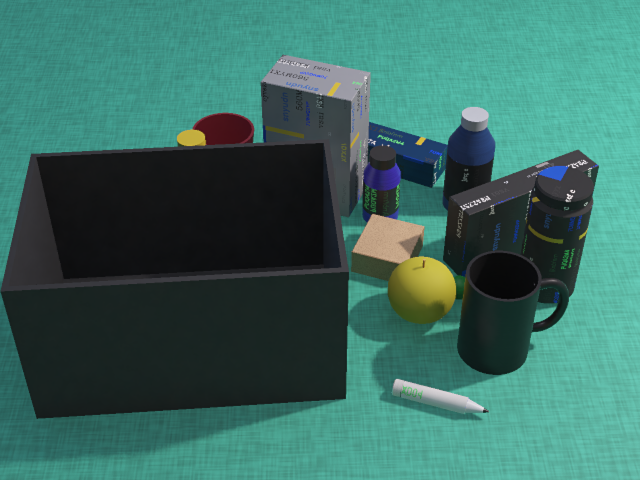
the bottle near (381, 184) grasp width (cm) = 4.1
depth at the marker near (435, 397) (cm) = 99.3
